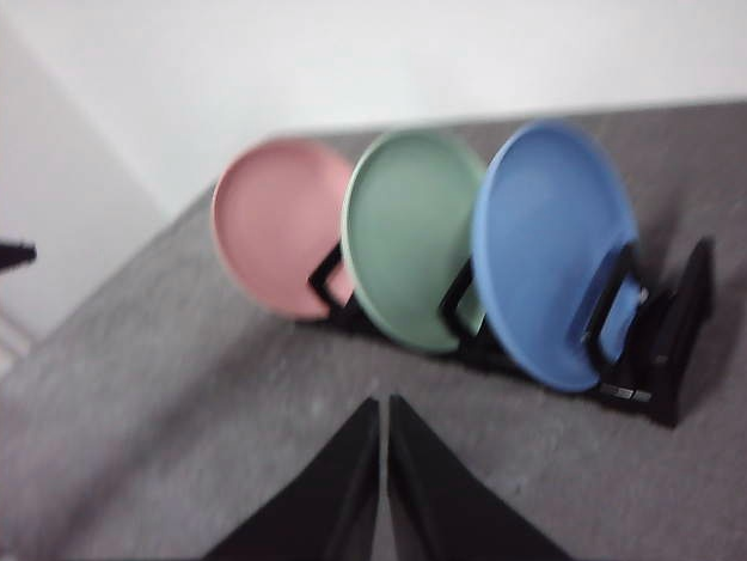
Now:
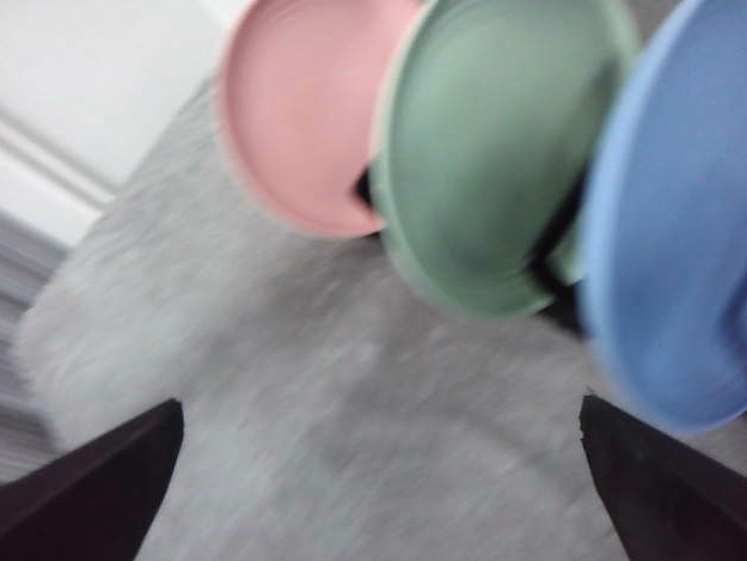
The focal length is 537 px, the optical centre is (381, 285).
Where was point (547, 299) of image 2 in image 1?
[456, 342]
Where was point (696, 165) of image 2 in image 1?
[535, 229]
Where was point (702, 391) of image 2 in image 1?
[559, 374]
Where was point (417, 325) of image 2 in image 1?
[359, 381]
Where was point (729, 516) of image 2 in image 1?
on the gripper
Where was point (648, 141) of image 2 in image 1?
[506, 205]
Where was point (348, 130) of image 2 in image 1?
[306, 242]
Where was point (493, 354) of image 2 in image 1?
[419, 392]
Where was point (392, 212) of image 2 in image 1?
[354, 260]
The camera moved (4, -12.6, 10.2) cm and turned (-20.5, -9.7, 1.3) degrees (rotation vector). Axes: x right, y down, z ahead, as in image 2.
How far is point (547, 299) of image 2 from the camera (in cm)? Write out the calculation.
Match in image 1: (456, 342)
Lens distortion: small
Corrected for the turn = (456, 342) rotated by (20.5, 9.7, -1.3) degrees = (555, 142)
Disparity in y = 142 - 299 = -157 px
Pixels from centre = 142 - 285 = -143 px
Depth = (focal length × move down - pixels from centre × move ahead) / disparity = (537 × (-12.6) - (-143) × 10.2) / (-157) = (-6766.2 - (-1458.6)) / (-157) = -5307.6 / (-157) = 33.8 cm
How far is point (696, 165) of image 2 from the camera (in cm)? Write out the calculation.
Match in image 1: (535, 229)
Lens distortion: small
Corrected for the turn = (535, 229) rotated by (20.5, 9.7, -1.3) degrees = (662, -1)
Disparity in y = -1 - 165 = -166 px
Pixels from centre = -1 - 285 = -286 px
Depth = (focal length × move down - pixels from centre × move ahead) / disparity = (537 × (-12.6) - (-286) × 10.2) / (-166) = (-6766.2 - (-2917.2)) / (-166) = -3849 / (-166) = 23.2 cm
